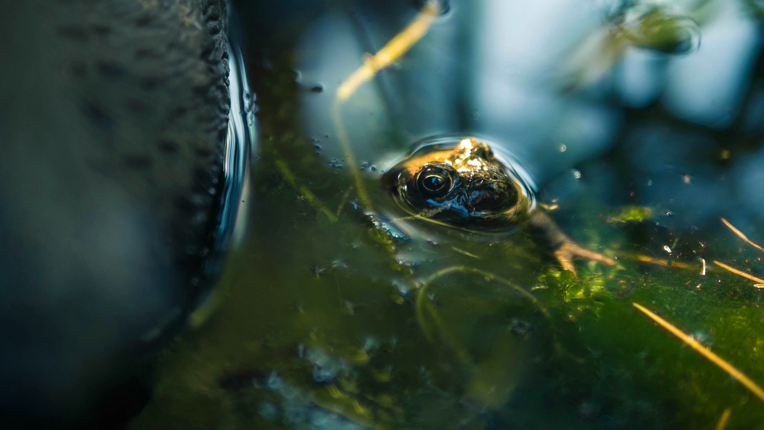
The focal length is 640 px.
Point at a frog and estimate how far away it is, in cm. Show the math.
Position in the image: (481, 196)
Endpoints: (398, 163), (616, 259)
Apparent span = √((616 − 398)² + (259 − 163)²) = 238 px
Actual span ≈ 4.8 cm
Distance from the camera = focal length × actual span ÷ apparent span = 640 × 4.8 ÷ 238 = 12.9 cm
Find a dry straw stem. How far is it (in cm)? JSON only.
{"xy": [369, 73], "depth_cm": 14.4}
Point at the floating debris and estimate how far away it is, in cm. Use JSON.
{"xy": [752, 277], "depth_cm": 12.3}
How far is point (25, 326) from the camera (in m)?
0.097
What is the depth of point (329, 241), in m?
0.120
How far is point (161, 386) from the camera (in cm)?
10.4
